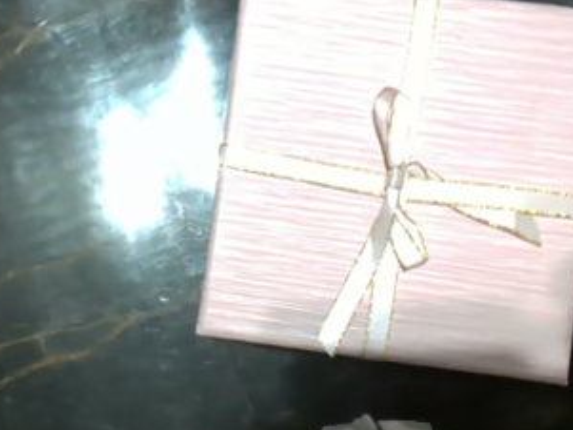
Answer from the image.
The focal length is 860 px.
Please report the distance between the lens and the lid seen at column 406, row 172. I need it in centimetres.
Approximately 37.7 cm.
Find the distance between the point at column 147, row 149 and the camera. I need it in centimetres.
Approximately 42.0 cm.
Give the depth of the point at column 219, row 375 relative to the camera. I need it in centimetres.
Approximately 42.0 cm.
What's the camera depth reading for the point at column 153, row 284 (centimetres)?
Approximately 41.8 cm.
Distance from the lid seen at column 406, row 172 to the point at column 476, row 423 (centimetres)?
Approximately 13.7 cm.
